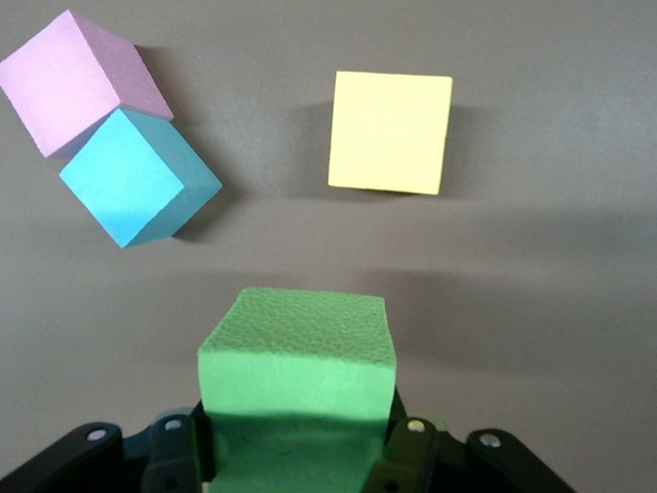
| the yellow block near x=390, y=130 → the light blue block near x=139, y=178 length | 15.0 centimeters |
| camera depth of the green block near x=296, y=359 | 11.8 centimeters |
| the yellow block near x=390, y=130 depth value | 20.8 centimeters |
| pixel x=142, y=265 distance from viewpoint | 31.0 centimeters |
| pixel x=60, y=294 depth beyond the light blue block near x=139, y=178 | 8.7 centimeters |
| deeper of pixel x=577, y=75 and pixel x=148, y=358 | pixel x=148, y=358 |
| depth of pixel x=210, y=462 | 12.5 centimeters |
